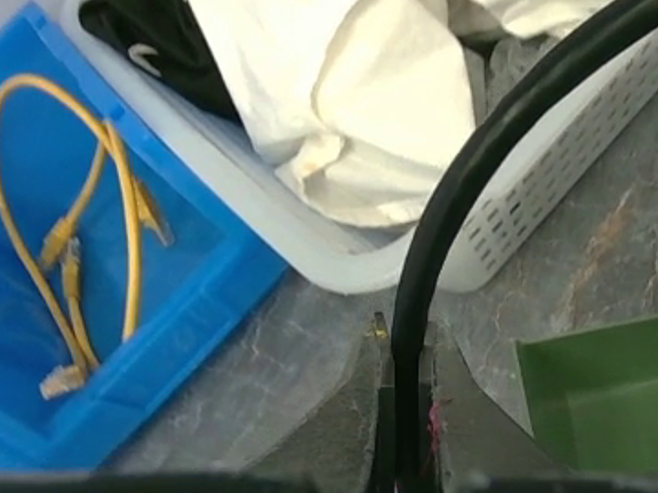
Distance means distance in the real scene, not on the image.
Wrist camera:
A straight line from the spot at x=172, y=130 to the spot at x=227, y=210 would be 4.4 centimetres long.
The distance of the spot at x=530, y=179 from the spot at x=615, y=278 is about 6.4 centimetres.
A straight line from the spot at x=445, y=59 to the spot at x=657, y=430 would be 17.0 centimetres long.
